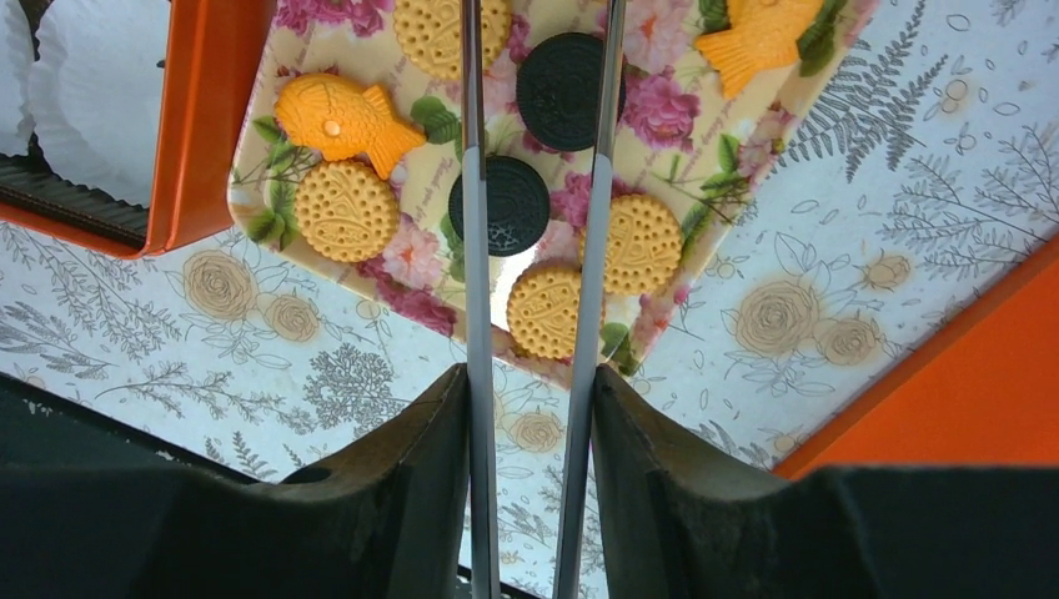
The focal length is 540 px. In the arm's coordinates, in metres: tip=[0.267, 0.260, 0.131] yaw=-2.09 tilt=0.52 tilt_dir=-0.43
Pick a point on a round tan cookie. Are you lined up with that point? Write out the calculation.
Round tan cookie: pixel (347, 211)
Where the gripper would land: (547, 256)
Offset right in the image ≈ -0.092 m
Offset up in the image ≈ 0.024 m
Image right, in the arm's axes = (cos(yaw), sin(yaw)) = (cos(-2.09), sin(-2.09)) = (-0.496, -0.868)
Image up, in the arm's axes = (-sin(yaw), cos(yaw)) = (0.868, -0.496)
Move = offset right × image right + offset up × image up = -0.092 × (-0.496, -0.868) + 0.024 × (0.868, -0.496) = (0.066, 0.068) m
Target = tip + move = (0.267, 0.260) + (0.066, 0.068) = (0.333, 0.328) m
Length of the move = √(0.066² + 0.068²) = 0.095 m
Lined up (within 0.02 m)? 0.095 ≥ 0.02, so no
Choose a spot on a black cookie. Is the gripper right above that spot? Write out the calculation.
Black cookie: pixel (557, 84)
Where the gripper would land: (547, 256)
Offset right in the image ≈ 0.004 m
Offset up in the image ≈ 0.077 m
Image right, in the arm's axes = (cos(yaw), sin(yaw)) = (cos(-2.09), sin(-2.09)) = (-0.496, -0.868)
Image up, in the arm's axes = (-sin(yaw), cos(yaw)) = (0.868, -0.496)
Move = offset right × image right + offset up × image up = 0.004 × (-0.496, -0.868) + 0.077 × (0.868, -0.496) = (0.065, -0.042) m
Target = tip + move = (0.267, 0.260) + (0.065, -0.042) = (0.332, 0.218) m
Length of the move = √(0.065² + (-0.042)²) = 0.077 m
Lined up (within 0.02 m)? 0.077 ≥ 0.02, so no
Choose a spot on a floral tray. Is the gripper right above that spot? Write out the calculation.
Floral tray: pixel (699, 142)
Where the gripper would land: (547, 256)
Offset right in the image ≈ 0.068 m
Offset up in the image ≈ 0.053 m
Image right, in the arm's axes = (cos(yaw), sin(yaw)) = (cos(-2.09), sin(-2.09)) = (-0.496, -0.868)
Image up, in the arm's axes = (-sin(yaw), cos(yaw)) = (0.868, -0.496)
Move = offset right × image right + offset up × image up = 0.068 × (-0.496, -0.868) + 0.053 × (0.868, -0.496) = (0.012, -0.085) m
Target = tip + move = (0.267, 0.260) + (0.012, -0.085) = (0.279, 0.175) m
Length of the move = √(0.012² + (-0.085)²) = 0.086 m
Lined up (within 0.02 m)? 0.086 ≥ 0.02, so no
